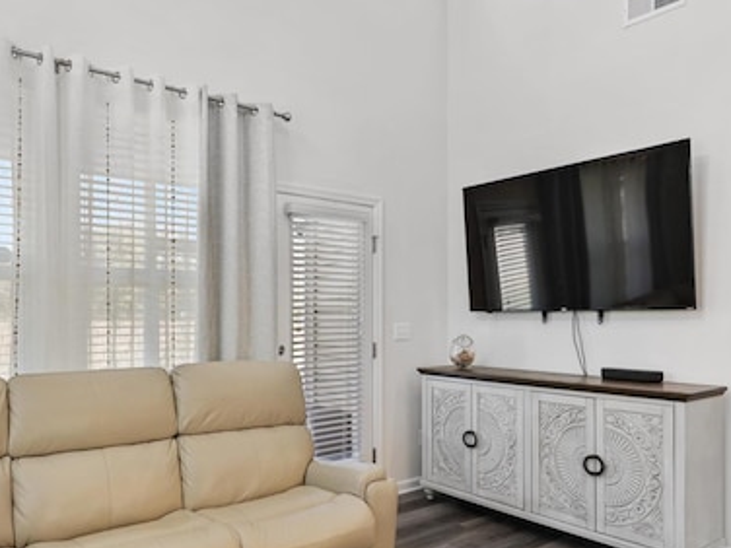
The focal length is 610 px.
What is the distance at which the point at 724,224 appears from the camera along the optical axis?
10.4 feet

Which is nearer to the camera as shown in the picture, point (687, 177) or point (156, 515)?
point (156, 515)

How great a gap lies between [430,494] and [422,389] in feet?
2.41

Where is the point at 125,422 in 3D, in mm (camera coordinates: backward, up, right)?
(-2631, -655, -1050)

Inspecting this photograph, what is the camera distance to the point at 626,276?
342 centimetres

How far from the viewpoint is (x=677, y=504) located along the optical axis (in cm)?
282

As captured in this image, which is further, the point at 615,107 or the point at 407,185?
the point at 407,185

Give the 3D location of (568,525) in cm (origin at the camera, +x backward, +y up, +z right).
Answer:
(-326, -138, 111)

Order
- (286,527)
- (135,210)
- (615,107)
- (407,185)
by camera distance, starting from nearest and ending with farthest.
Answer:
(286,527) < (135,210) < (615,107) < (407,185)

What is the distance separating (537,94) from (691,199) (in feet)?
4.50

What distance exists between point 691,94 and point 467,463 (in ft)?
8.22

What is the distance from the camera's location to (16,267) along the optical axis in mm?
2730

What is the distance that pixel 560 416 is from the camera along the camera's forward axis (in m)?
3.32

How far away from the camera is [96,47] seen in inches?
124

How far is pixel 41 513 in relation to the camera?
2.31 meters

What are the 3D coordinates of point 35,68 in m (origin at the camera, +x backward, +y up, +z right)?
(-2.88, 0.94, -1.53)

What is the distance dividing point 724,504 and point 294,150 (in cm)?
312

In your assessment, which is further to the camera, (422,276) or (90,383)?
(422,276)

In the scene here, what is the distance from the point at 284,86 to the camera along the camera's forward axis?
12.7 ft

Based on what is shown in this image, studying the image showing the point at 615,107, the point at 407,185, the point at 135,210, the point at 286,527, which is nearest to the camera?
the point at 286,527

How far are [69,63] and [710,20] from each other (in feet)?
10.7

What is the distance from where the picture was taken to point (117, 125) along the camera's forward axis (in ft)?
10.1

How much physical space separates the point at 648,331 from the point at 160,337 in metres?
2.69
